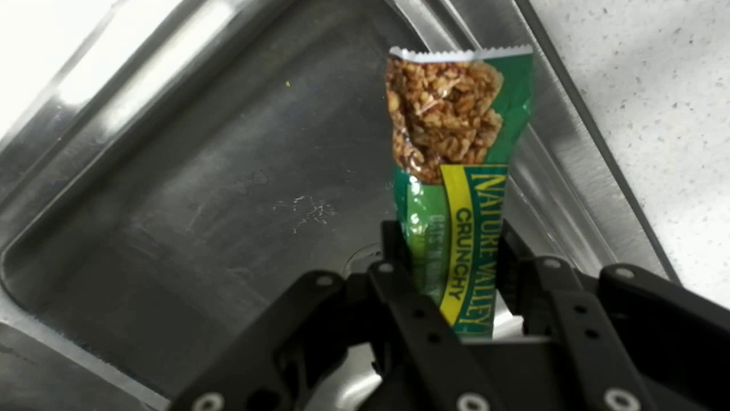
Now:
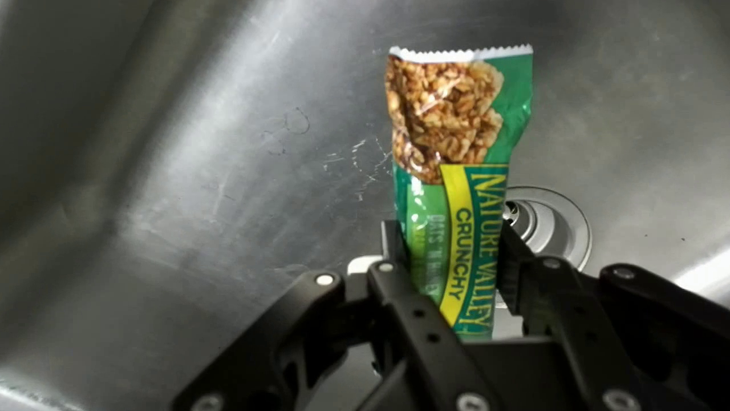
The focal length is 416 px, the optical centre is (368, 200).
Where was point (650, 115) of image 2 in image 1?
hidden
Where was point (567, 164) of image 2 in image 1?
hidden
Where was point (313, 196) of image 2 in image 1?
[263, 225]
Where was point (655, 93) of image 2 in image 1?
hidden
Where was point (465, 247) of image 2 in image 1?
moved
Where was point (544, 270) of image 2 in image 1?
on the gripper
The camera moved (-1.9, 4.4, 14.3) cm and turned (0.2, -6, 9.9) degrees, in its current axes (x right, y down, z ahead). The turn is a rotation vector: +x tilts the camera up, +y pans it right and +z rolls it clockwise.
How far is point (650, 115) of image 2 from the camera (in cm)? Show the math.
In image 1: hidden, so can't triangulate
Depth by eye ≈ 25.7 cm
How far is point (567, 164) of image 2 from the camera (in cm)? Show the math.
In image 1: hidden, so can't triangulate
Depth by eye ≈ 27.9 cm
